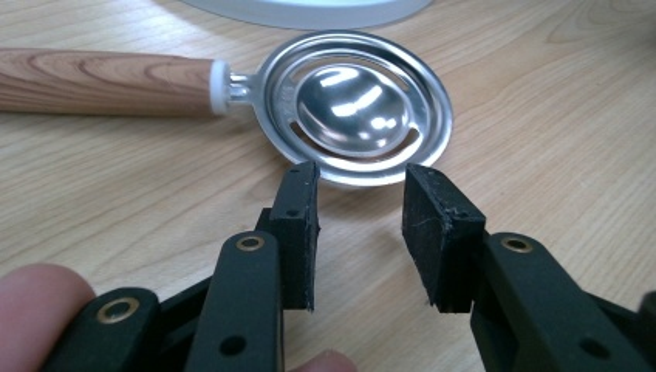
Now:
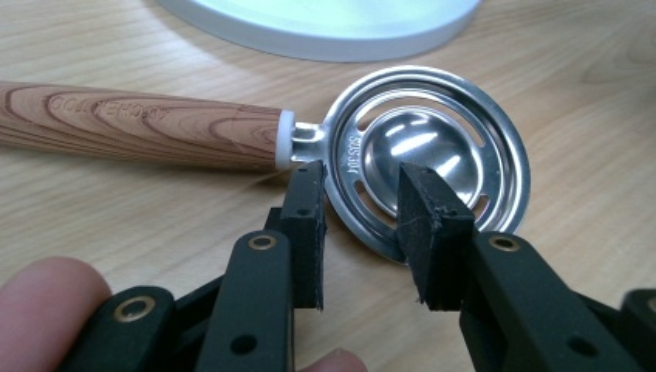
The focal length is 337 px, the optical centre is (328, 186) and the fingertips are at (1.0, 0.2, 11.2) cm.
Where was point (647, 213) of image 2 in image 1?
[607, 151]
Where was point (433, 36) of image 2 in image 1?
[409, 3]
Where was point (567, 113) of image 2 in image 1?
[534, 70]
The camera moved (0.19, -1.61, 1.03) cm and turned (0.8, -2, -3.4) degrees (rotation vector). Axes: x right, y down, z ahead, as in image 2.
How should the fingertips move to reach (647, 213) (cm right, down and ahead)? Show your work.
Same point in image 1: (607, 151)
Lens distortion: small
Without the rotation = (607, 151) rotated by (-0.8, 2, 3.4) degrees = (629, 172)
Disparity in y = 172 − 213 = -41 px
Pixels from centre = 172 − 186 = -14 px
Depth = (focal length × move down − pixels from centre × move ahead) / disparity = (337 × (-1.61) − (-14) × 1.03) / (-41) = (-542.57 − (-14.42)) / (-41) = -528.15 / (-41) = 12.9 cm
Right of the camera = (x − centre x) × depth / focal length = (647 − 328) × 12.9 / 337 = 12.2 cm
Down from the camera = (y − centre y) × depth / focal length = (213 − 186) × 12.9 / 337 = 1.0 cm
Offset = (right, down, depth) − fingertips = (12.2, 1.0, 12.9) − (1.0, 0.2, 11.2) = (11.2, 0.8, 1.7) cm
Would closing now pinch that exact spot? no
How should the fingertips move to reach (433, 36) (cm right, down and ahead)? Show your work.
Same point in image 1: (409, 3)
Lens distortion: small
Without the rotation = (409, 3) rotated by (-0.8, 2, 3.4) degrees = (432, 13)
Disparity in y = 13 − 36 = -23 px
Pixels from centre = 13 − 186 = -173 px
Depth = (focal length × move down − pixels from centre × move ahead) / disparity = (337 × (-1.61) − (-173) × 1.03) / (-23) = (-542.57 − (-178.19)) / (-23) = -364.38 / (-23) = 15.8 cm
Right of the camera = (x − centre x) × depth / focal length = (433 − 328) × 15.8 / 337 = 4.9 cm
Down from the camera = (y − centre y) × depth / focal length = (36 − 186) × 15.8 / 337 = -7.0 cm
Offset = (right, down, depth) − fingertips = (4.9, -7.0, 15.8) − (1.0, 0.2, 11.2) = (3.9, -7.2, 4.6) cm
Would closing now pinch that exact spot? no
